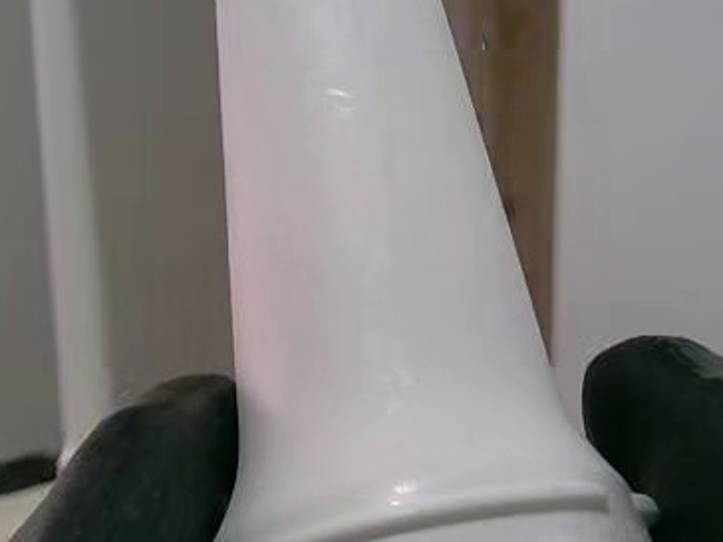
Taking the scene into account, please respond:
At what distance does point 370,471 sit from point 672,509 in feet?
0.09

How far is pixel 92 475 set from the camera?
6.5 centimetres

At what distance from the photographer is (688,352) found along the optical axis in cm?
7.8

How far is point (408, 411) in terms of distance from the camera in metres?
0.07

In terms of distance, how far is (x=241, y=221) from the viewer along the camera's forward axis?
85mm

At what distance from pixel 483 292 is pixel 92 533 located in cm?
4.3

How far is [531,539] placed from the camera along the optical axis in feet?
0.21

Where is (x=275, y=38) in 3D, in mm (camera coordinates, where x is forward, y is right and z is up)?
(90, -9, 25)

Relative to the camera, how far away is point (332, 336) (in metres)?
0.08

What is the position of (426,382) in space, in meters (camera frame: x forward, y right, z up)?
(0.077, 0.006, -0.011)

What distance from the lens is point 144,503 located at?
6.5 cm

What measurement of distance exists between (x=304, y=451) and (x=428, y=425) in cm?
1.2

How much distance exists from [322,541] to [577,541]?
0.069 feet

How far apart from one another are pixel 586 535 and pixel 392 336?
0.03 metres

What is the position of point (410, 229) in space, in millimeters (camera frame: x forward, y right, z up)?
(83, 5, 4)

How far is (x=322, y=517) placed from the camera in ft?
0.22

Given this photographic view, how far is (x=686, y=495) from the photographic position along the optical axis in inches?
2.72

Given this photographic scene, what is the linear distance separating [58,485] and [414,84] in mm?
54
